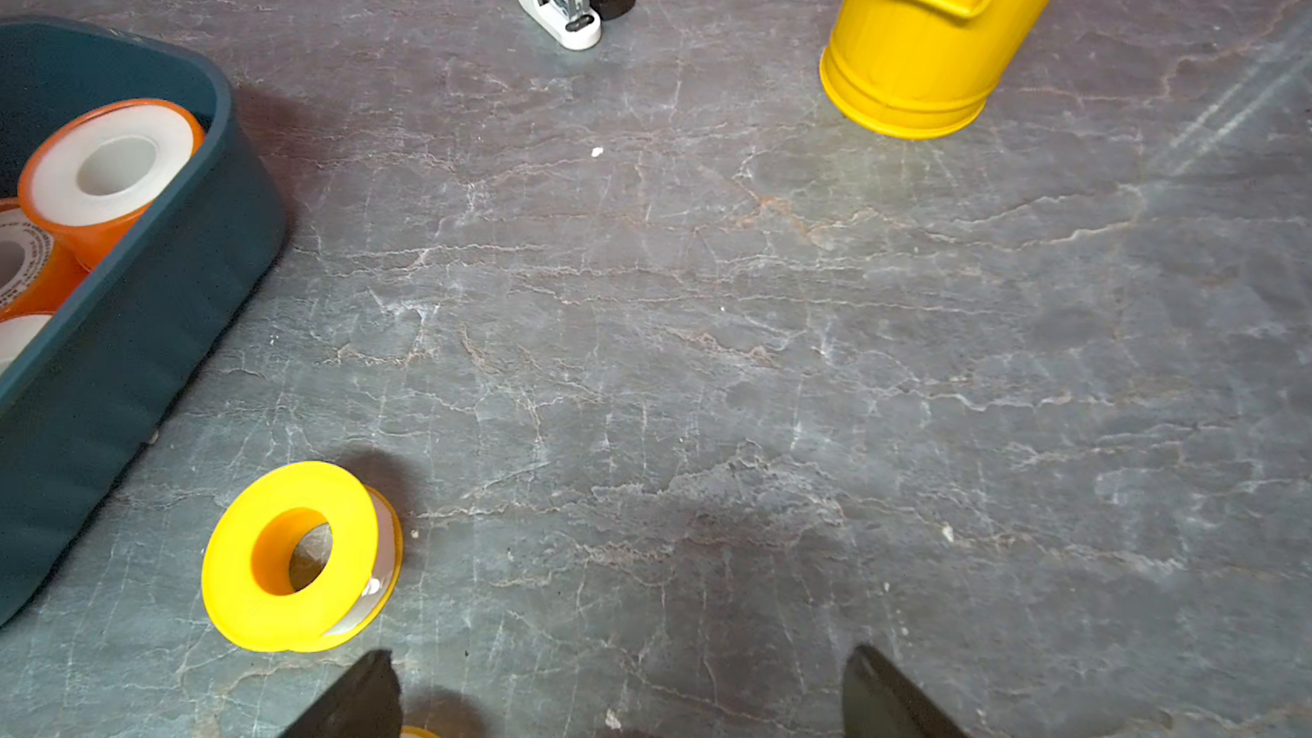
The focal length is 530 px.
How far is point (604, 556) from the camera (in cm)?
19.9
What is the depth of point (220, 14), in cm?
34.4
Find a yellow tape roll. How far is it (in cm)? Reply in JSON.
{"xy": [271, 617], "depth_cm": 16.9}
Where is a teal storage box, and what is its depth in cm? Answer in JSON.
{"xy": [188, 277], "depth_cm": 20.5}
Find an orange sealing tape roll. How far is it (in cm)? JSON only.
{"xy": [94, 175], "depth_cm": 21.8}
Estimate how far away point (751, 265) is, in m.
0.253
